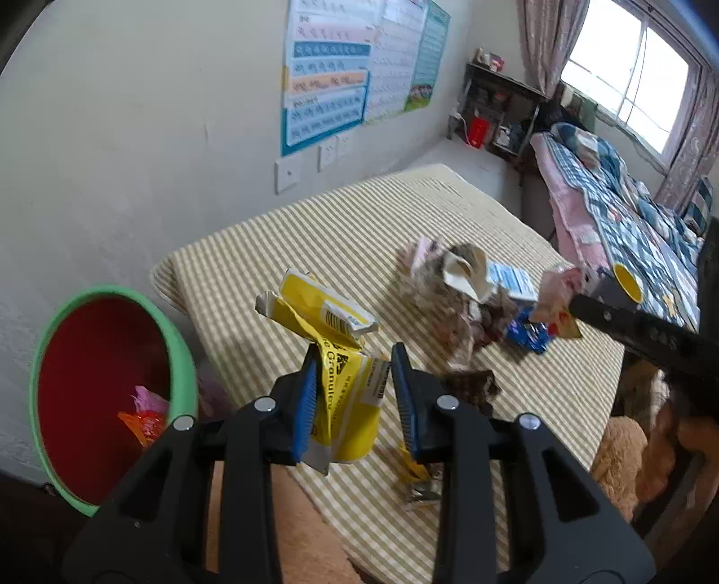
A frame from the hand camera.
point (393, 471) distance from viewpoint: 0.189 m
point (256, 176) z-depth: 0.562 m
measured distance point (488, 292) to point (206, 150): 0.490 m
depth to point (488, 292): 0.218 m
point (206, 150) depth (from camera): 0.403 m
spatial distance point (256, 176) to point (393, 471): 0.600 m
point (277, 486) depth estimate: 0.153 m
